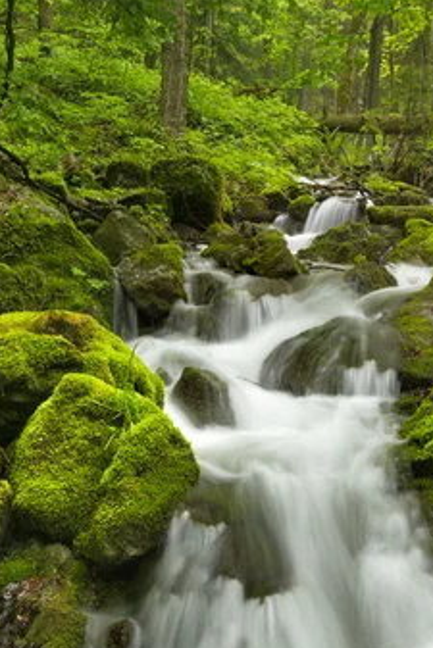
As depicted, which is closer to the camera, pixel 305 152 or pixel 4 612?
pixel 4 612

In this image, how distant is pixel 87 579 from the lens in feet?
15.2

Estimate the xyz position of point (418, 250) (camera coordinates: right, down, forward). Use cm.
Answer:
(305, -109, 1076)

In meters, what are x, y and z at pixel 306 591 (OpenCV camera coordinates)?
(0.63, 1.87, 4.77)

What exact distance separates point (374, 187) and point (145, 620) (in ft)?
42.5

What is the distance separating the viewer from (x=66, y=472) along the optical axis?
498 cm

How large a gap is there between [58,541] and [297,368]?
3994 mm

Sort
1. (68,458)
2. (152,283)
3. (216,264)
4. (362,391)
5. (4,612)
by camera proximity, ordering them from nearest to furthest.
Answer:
(4,612) < (68,458) < (362,391) < (152,283) < (216,264)

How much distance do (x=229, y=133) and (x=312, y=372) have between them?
439 inches

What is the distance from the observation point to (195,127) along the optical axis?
17.5 metres

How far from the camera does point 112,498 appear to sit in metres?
4.79

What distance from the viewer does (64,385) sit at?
553cm

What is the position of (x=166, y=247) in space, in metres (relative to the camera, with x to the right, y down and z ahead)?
(-0.63, -0.96, 9.44)

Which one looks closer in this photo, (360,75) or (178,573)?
(178,573)

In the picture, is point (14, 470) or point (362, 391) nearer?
point (14, 470)

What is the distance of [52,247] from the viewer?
26.8 feet

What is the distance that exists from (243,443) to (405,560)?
1.99m

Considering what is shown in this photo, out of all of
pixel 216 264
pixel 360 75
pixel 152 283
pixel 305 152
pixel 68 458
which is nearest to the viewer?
pixel 68 458

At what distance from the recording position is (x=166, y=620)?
4.45m

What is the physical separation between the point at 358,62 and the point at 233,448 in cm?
394

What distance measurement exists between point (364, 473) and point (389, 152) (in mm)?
16089

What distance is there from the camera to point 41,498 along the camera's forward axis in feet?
15.7

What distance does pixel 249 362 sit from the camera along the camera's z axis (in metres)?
8.62
